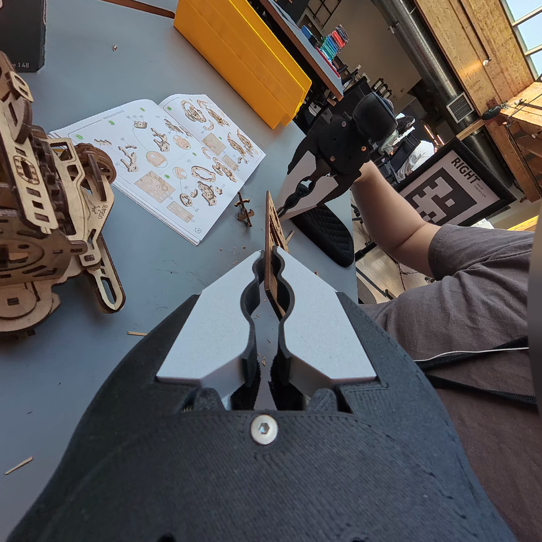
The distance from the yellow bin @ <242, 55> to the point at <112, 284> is 21.1 inches.
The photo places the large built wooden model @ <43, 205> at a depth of 3.5 inches.
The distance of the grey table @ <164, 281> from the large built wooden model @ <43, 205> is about 4.1 inches.
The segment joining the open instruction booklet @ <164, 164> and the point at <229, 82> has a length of 15.3 inches.
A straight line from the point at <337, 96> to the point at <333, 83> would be 3.6 inches long.
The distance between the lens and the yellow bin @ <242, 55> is 17.8 inches.
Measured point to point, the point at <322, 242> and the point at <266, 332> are 8.6 inches apart.
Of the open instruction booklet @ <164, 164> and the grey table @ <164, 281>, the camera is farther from the open instruction booklet.
